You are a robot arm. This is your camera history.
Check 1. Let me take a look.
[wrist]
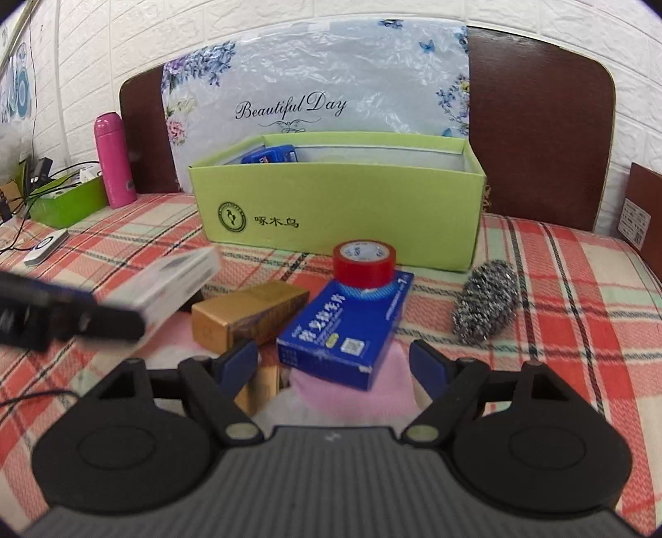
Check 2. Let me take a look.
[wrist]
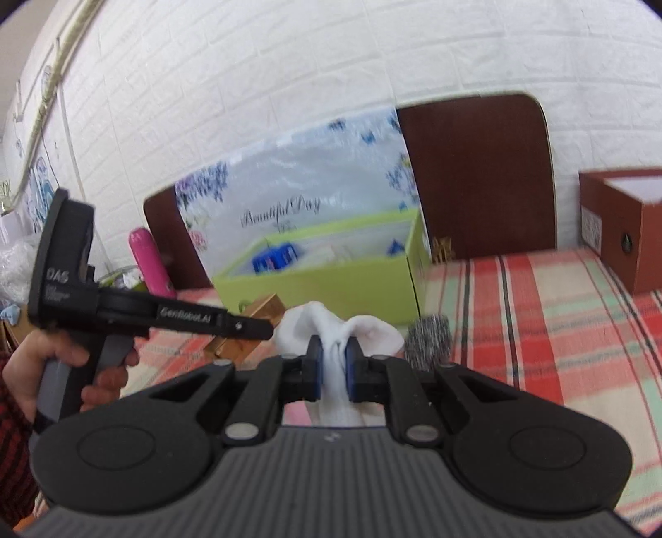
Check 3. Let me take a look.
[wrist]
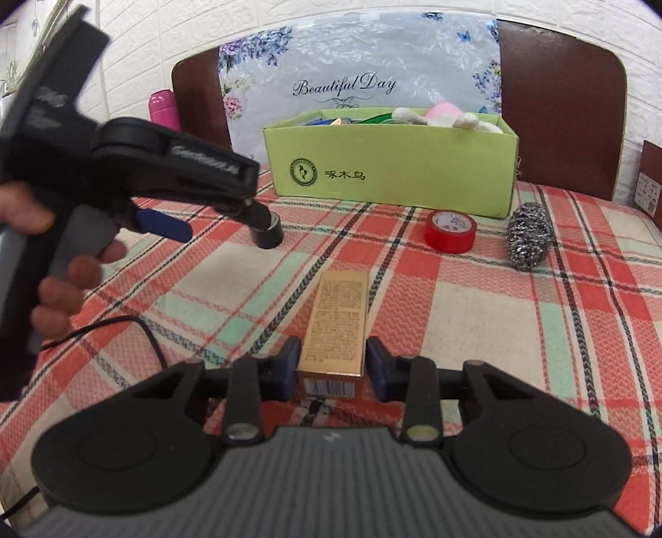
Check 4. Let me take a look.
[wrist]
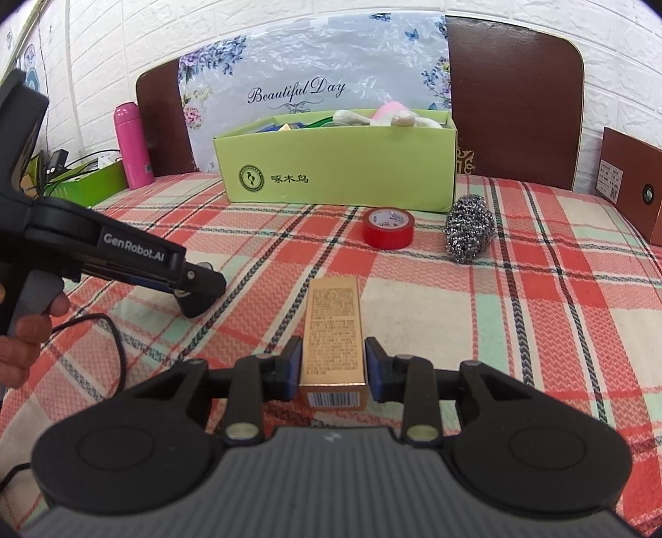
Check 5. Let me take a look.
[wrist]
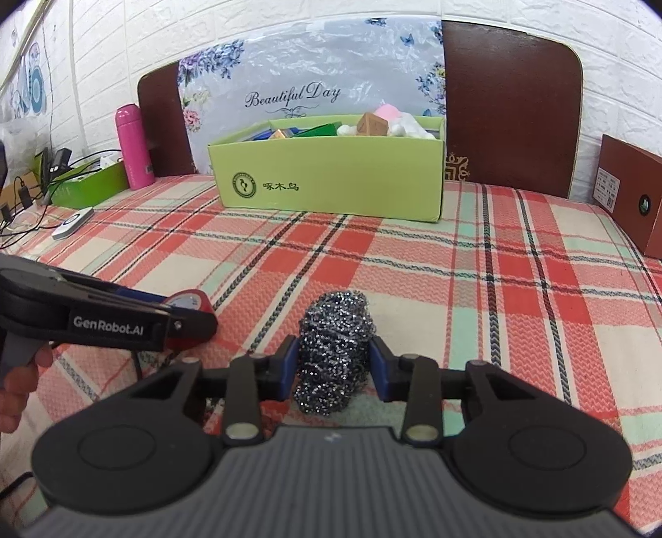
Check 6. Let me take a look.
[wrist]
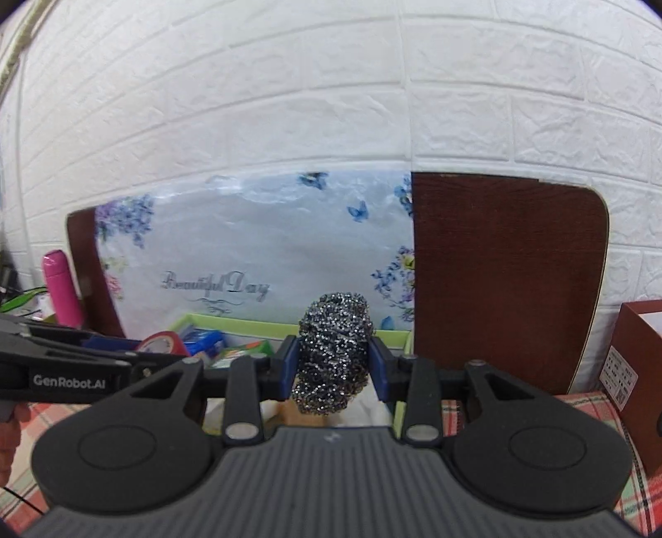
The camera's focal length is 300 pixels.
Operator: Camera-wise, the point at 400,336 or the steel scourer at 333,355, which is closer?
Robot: the steel scourer at 333,355
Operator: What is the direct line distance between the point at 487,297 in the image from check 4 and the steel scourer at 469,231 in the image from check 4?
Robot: 0.056 meters
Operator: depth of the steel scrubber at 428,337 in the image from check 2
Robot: 0.269 meters
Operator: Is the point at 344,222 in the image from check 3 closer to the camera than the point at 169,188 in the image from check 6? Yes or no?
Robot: yes
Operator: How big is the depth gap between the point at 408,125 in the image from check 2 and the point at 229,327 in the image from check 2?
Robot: 0.208 meters
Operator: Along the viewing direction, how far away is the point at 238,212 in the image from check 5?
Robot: 0.372 meters
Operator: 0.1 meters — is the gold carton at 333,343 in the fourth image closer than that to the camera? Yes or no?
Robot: no
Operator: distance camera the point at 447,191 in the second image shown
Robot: 0.414 meters
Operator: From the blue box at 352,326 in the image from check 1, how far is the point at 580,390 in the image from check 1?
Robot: 0.163 meters
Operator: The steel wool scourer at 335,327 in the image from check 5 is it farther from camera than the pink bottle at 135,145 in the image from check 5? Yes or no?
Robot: no
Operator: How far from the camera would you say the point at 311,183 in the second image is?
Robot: 0.482 meters
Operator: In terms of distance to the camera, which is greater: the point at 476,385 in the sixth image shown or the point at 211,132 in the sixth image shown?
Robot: the point at 211,132 in the sixth image shown
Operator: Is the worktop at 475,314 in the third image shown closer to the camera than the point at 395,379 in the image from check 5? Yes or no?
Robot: no
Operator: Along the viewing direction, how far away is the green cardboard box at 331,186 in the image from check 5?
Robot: 0.321 meters
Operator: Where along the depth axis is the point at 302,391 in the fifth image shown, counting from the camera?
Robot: 0.129 meters
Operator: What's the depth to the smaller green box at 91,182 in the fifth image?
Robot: 0.493 meters
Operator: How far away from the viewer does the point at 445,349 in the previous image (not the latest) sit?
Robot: 0.182 meters
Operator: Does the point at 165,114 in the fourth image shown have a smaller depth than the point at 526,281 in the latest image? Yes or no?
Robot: no
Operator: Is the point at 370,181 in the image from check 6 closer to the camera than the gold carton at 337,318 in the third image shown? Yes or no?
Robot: no
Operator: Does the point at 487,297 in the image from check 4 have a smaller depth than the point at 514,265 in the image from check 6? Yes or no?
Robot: yes
